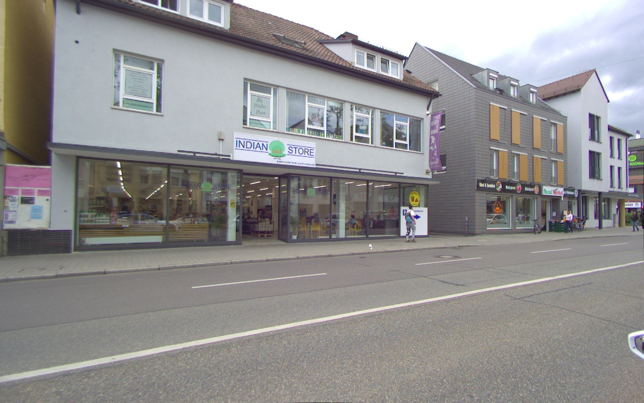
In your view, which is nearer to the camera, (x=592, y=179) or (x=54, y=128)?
(x=54, y=128)

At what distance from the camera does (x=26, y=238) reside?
993cm

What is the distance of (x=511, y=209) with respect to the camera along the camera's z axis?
22.9 meters

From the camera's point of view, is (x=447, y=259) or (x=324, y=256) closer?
(x=447, y=259)

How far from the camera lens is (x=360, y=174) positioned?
16079mm

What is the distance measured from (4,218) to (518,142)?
89.4 feet

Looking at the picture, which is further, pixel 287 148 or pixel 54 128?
pixel 287 148

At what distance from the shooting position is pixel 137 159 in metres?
11.6

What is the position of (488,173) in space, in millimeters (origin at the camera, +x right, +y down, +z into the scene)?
(10878, -1927, 21871)

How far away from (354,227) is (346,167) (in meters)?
3.60

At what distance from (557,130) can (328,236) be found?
72.9 ft

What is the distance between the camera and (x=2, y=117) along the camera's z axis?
32.4ft

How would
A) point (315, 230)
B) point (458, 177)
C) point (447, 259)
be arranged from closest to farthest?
1. point (447, 259)
2. point (315, 230)
3. point (458, 177)

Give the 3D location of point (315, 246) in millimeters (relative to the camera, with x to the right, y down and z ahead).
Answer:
(-335, 1547, 12576)

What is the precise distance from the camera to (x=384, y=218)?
1823cm

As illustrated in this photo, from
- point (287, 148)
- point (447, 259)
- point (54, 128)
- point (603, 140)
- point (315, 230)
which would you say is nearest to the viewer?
point (447, 259)

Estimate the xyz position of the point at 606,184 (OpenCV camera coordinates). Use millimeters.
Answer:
(31538, -2108, 36924)

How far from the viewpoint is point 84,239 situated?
11.0 meters

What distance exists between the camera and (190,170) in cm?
1583

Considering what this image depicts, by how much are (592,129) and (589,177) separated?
4477mm

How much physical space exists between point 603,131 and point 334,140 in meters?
37.5

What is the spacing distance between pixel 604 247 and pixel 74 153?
19.1m

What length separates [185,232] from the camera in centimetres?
1300
